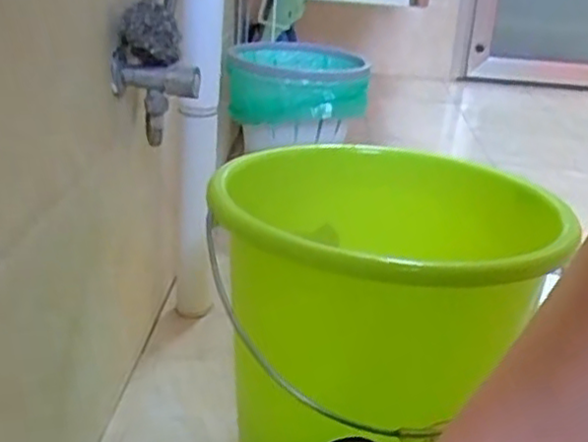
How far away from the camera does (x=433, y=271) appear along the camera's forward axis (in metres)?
0.490

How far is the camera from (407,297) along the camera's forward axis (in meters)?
0.539

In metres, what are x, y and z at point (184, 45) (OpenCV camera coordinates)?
(-0.116, -0.186, 0.767)

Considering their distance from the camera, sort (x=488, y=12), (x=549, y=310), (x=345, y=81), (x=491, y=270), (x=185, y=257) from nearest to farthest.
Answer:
(x=549, y=310) → (x=491, y=270) → (x=185, y=257) → (x=345, y=81) → (x=488, y=12)

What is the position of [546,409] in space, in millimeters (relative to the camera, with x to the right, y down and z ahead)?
(101, 75, 282)

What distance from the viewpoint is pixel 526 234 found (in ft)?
2.493

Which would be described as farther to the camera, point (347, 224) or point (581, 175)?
point (581, 175)

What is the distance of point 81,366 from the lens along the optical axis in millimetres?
701

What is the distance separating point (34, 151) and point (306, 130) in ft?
2.454

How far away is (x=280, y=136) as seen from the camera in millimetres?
1243

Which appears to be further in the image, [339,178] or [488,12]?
[488,12]

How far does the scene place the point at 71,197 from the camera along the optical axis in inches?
25.24

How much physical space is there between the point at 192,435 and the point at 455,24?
2.050 metres

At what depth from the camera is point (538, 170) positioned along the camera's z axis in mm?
1795

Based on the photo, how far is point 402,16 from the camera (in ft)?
7.817

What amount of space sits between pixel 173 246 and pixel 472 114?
157.4cm

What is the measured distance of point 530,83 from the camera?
249.5 cm

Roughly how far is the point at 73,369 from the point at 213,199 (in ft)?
0.792

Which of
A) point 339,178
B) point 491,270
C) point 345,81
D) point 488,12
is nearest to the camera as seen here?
point 491,270

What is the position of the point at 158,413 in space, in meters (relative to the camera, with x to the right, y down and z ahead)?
(-0.152, 0.215, 0.805)

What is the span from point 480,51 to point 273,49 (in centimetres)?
131.4

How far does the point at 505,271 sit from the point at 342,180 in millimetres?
276
